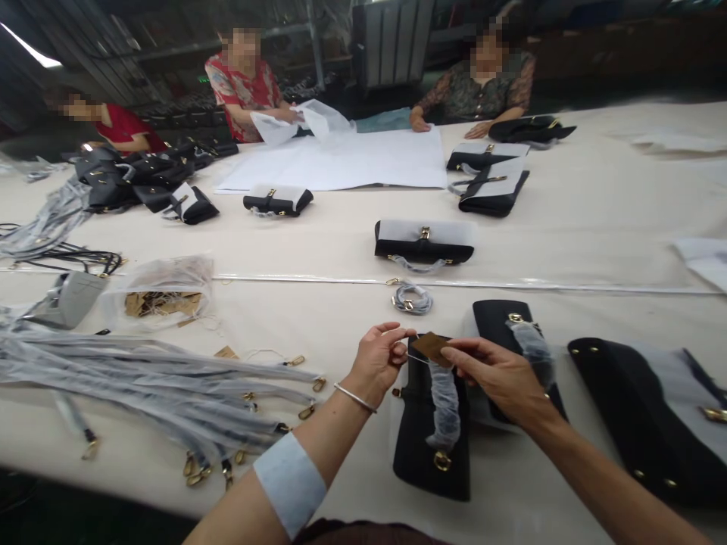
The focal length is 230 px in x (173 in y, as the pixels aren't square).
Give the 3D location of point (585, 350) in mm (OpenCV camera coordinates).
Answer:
(394, 185, 514)

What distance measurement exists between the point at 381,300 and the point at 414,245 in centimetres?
21.3

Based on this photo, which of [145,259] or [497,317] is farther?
[145,259]

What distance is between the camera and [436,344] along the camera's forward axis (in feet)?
1.155

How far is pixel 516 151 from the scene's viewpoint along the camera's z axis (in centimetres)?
91.7

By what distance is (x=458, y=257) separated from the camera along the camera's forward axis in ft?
2.148

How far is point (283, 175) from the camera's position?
0.994 m

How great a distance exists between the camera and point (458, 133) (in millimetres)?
1241

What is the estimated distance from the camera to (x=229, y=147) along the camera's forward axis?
1.212 metres

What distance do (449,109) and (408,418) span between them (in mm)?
1814

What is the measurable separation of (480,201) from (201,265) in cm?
90.8

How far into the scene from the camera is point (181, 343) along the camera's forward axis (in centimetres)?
53.5

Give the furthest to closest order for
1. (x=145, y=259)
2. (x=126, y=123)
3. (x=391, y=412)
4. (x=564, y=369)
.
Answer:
(x=126, y=123) > (x=145, y=259) > (x=564, y=369) > (x=391, y=412)

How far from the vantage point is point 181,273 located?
1.973 feet

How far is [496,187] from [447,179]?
0.242 m

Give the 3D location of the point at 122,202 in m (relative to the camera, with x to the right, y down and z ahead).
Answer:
(-1.121, -0.436, 0.882)

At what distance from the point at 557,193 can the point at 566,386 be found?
70.5cm

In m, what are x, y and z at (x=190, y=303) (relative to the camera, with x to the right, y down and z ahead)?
(-0.507, 0.122, 0.611)

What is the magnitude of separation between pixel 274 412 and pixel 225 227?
0.781m

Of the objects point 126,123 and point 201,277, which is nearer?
point 201,277

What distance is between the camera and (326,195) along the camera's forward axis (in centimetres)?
89.5

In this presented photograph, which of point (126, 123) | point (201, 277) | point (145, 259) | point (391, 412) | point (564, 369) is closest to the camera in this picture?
point (391, 412)
